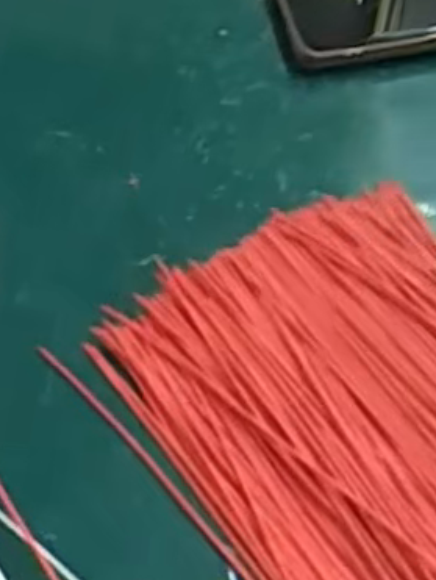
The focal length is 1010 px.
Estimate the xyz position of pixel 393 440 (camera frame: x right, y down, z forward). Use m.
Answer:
(0.051, 0.043, 0.297)

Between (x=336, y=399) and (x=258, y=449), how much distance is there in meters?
0.028

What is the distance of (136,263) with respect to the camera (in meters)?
0.368

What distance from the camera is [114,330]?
339 mm

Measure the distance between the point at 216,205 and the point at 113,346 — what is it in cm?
7.9

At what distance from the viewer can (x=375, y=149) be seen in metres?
0.398

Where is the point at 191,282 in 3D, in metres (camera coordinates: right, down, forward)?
(-0.009, -0.003, 0.341)

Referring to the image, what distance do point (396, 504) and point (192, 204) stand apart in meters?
0.149

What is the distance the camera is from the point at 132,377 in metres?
0.330

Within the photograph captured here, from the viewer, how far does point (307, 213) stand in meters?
0.360

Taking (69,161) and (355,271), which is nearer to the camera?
(355,271)

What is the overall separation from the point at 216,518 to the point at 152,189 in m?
0.145

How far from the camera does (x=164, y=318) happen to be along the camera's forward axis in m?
0.337

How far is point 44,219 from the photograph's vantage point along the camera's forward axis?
0.388 metres

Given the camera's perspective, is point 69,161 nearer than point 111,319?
No

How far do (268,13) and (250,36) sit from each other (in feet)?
0.062

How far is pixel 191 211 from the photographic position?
384mm

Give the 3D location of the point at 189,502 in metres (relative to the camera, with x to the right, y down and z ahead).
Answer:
(-0.008, 0.062, 0.300)

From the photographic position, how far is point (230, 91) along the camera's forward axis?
43.1 centimetres
